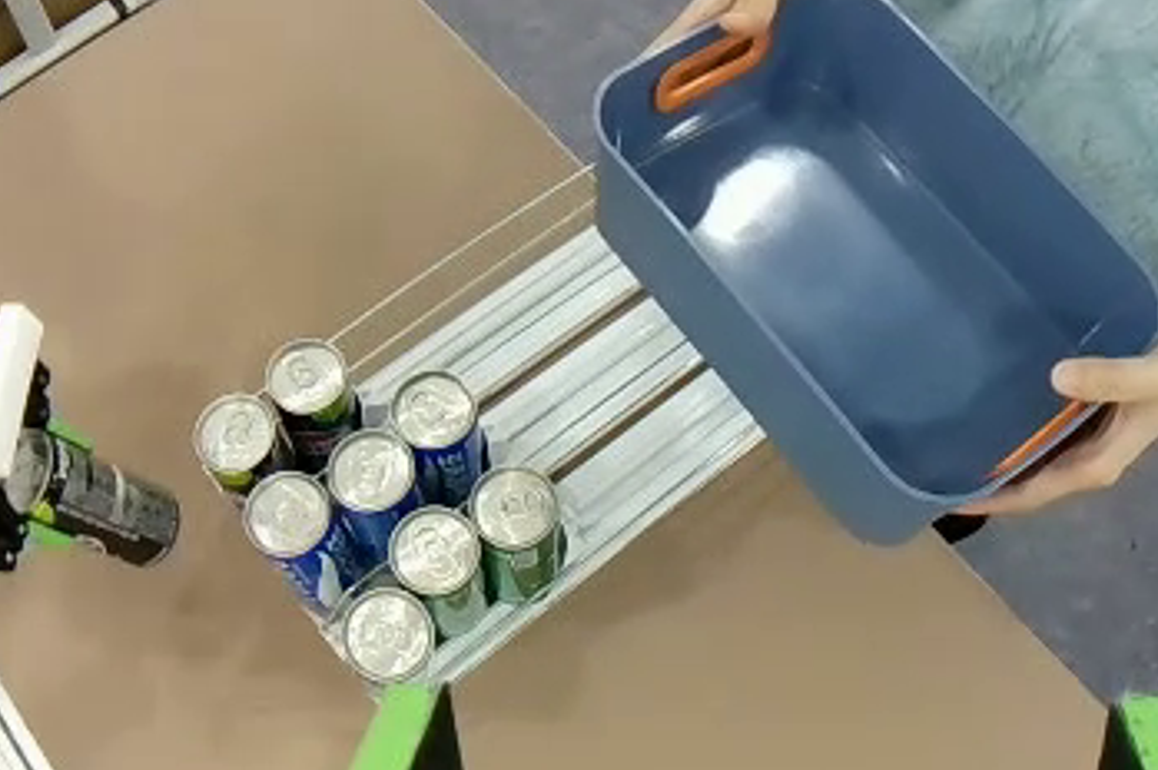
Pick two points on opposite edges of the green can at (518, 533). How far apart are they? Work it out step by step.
Physical size ≈ 4.8 cm
Edge pixels: (481, 543), (561, 523)
Size in pixels = √((561 − 481)² + (543 − 523)²) = 82 px
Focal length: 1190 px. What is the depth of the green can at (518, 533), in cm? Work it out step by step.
Depth = focal length × physical size / size in pixels = 1190 × 4.8 / 82 = 69.7 cm
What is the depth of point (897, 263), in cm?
70.1
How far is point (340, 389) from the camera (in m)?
0.70
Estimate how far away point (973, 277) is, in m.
0.70
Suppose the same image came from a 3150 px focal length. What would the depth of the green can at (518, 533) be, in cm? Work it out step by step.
Depth = focal length × physical size / size in pixels = 3150 × 4.8 / 82 = 184.4 cm
